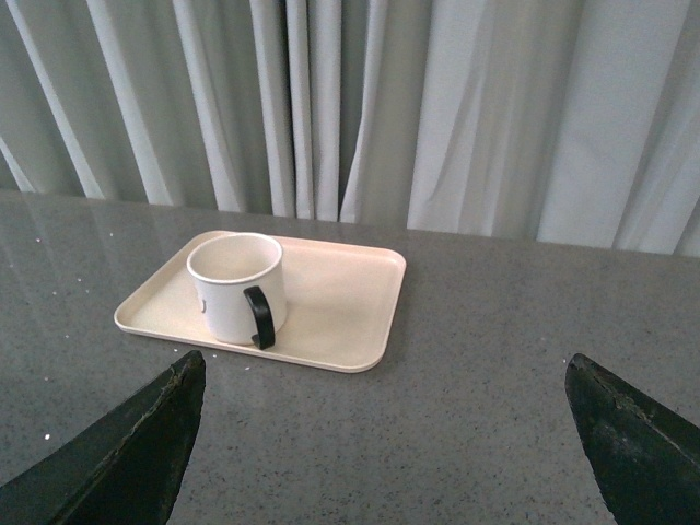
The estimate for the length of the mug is 0.119 m.
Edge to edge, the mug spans 0.083 m.
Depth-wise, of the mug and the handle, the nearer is the handle.
